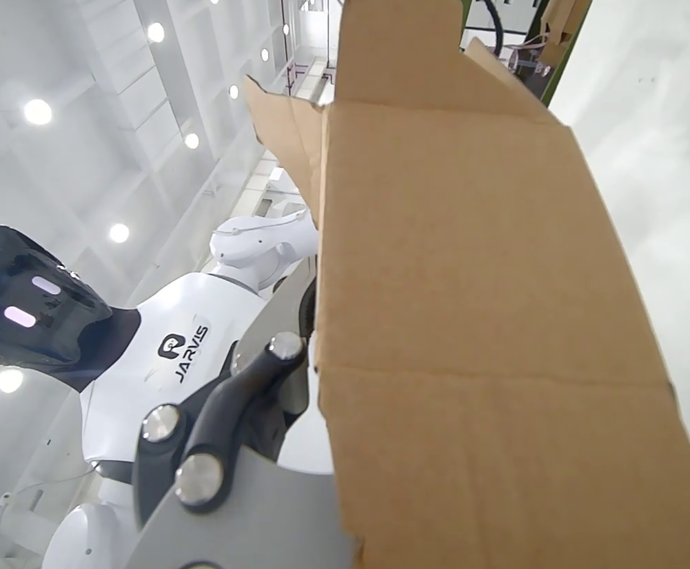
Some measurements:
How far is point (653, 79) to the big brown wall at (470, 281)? 43.7 centimetres.
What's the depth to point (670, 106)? 28.6 centimetres.
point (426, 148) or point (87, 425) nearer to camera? Point (426, 148).
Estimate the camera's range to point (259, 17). 552.3 centimetres.
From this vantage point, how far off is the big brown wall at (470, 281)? 6.8 centimetres.
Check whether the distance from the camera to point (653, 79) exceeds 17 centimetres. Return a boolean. True
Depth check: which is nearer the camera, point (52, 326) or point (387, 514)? Point (387, 514).
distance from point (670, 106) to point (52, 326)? 77.0 centimetres.
